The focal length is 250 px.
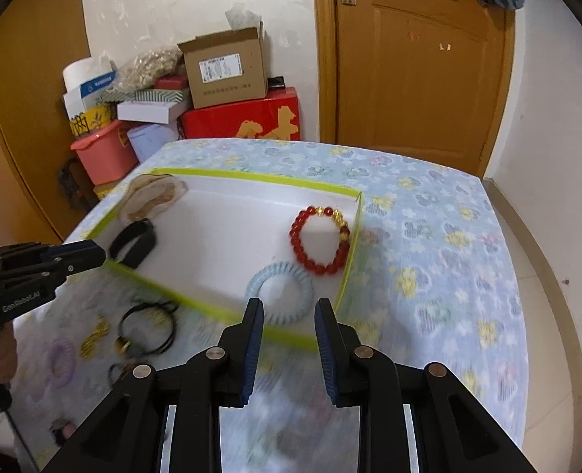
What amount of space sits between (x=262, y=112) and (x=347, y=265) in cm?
70.7

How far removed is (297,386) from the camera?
0.14 metres

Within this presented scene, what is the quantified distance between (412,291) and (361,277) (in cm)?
4.7

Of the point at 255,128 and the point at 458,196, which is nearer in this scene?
the point at 458,196

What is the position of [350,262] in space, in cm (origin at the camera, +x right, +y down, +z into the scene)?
(4.2, 1.8, 17.1)

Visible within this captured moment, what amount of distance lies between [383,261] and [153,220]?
0.864 feet

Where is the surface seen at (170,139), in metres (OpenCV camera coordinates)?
(-0.400, -0.326, 0.701)

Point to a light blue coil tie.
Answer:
(307,290)

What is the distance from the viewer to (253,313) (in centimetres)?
10.4

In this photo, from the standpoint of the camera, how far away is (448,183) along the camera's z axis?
289 mm

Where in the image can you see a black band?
[134, 240]

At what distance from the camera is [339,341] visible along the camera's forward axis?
0.279ft

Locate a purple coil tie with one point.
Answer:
(60, 362)

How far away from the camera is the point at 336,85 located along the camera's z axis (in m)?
0.78

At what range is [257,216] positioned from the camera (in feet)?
0.85

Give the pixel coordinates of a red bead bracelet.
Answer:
[297, 244]

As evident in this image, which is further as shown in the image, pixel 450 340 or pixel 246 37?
pixel 246 37

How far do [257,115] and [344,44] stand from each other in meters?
0.41

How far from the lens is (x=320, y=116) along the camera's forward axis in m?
0.89

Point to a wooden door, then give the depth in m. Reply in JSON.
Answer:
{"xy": [420, 69], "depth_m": 0.683}

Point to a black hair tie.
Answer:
(171, 328)

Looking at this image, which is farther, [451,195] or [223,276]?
[451,195]

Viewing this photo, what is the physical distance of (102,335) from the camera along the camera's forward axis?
0.17m
